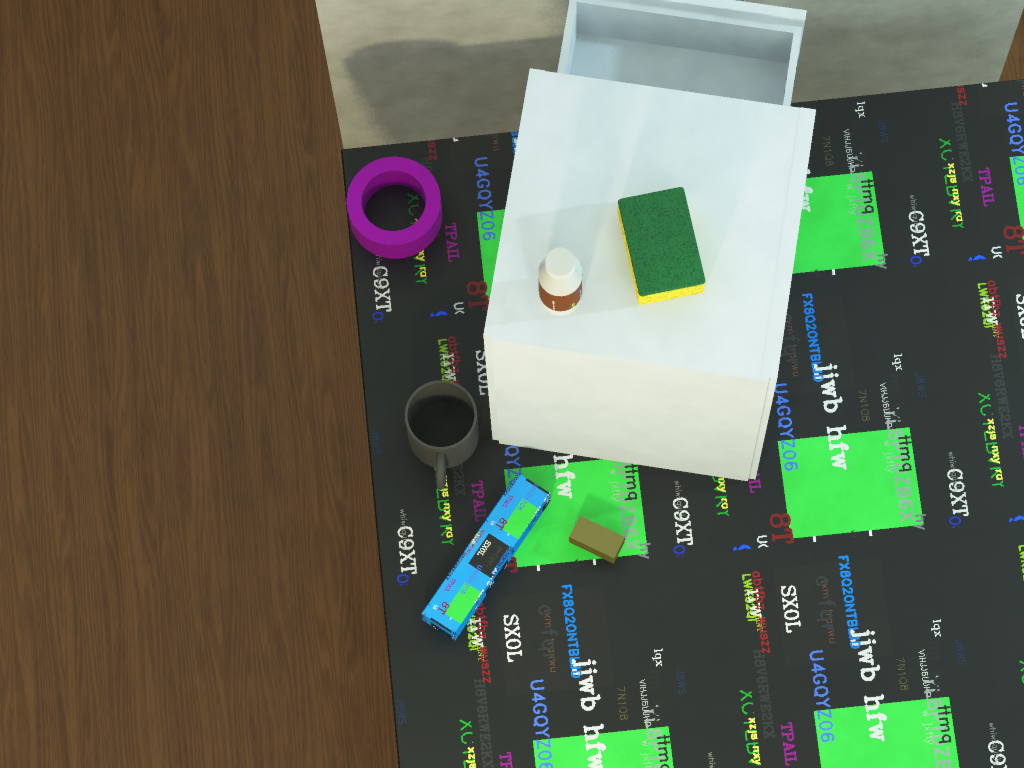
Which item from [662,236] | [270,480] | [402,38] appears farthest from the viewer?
[270,480]

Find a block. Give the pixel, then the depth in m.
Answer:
[596, 539], 3.564 m

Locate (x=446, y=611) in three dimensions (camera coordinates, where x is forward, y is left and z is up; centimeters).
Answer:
(353.2, 7.4, -25.8)

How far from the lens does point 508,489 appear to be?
357.2 centimetres

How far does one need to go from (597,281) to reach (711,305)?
0.400 feet

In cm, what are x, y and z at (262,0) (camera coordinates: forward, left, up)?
(469.3, 37.6, 57.7)

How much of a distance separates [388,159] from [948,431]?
730 millimetres

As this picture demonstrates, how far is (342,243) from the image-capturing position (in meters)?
4.577

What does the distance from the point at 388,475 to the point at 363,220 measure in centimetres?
30.3

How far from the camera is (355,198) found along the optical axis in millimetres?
3667

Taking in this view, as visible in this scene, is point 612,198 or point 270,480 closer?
point 612,198

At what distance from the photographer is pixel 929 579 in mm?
3570

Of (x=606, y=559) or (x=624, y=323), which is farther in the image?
(x=606, y=559)

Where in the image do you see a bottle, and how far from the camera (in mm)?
[560, 282], 3172 mm

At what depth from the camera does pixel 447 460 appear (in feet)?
11.771

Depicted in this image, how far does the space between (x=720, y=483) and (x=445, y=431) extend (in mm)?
325

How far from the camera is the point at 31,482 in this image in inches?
176.34

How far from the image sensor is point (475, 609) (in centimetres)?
356.2

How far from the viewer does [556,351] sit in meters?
3.251
